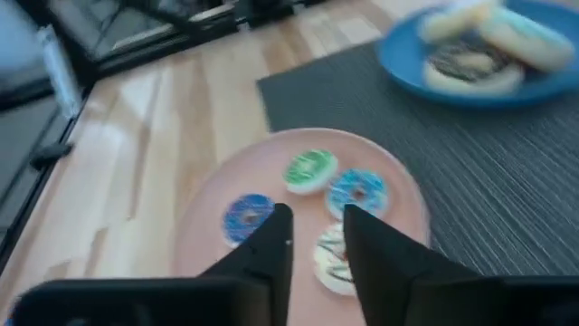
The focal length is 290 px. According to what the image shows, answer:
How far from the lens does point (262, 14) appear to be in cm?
53.8

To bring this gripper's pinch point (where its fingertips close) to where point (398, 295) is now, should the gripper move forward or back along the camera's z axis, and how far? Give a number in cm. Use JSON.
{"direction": "back", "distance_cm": 4.5}

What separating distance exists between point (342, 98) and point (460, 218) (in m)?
0.188

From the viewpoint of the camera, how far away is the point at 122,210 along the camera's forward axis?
0.314 metres

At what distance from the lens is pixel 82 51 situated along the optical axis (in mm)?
530

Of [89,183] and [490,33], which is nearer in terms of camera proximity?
[490,33]

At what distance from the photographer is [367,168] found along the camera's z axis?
0.824ft

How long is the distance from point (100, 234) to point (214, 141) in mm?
153

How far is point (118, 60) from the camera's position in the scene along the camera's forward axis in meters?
0.563

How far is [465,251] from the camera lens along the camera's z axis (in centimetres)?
20.2

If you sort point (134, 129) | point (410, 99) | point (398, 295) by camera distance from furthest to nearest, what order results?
point (134, 129), point (410, 99), point (398, 295)

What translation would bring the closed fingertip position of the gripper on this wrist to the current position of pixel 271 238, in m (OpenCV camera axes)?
(-0.016, 0.001, -0.033)

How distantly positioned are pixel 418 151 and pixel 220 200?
0.616 feet

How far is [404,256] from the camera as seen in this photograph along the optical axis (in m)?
0.066

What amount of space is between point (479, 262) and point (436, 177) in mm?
74

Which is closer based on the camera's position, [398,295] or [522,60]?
[398,295]

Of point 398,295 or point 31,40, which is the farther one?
point 31,40

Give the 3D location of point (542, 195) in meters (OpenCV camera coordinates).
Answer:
(0.185, 0.022, 0.215)

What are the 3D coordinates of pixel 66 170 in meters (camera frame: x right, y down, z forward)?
(-0.301, 0.007, 0.391)

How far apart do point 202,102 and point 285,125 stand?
6.00 inches

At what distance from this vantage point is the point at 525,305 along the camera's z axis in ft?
0.118

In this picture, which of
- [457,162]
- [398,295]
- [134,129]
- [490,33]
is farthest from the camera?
[134,129]

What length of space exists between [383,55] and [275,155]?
0.578 ft

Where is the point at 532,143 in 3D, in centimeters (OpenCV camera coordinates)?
(20.2, -1.8, 24.5)

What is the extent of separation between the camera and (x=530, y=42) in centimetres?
25.5

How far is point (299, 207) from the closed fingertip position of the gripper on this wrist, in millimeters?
145

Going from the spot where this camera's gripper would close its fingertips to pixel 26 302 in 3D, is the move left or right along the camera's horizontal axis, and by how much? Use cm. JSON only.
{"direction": "left", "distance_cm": 4.2}
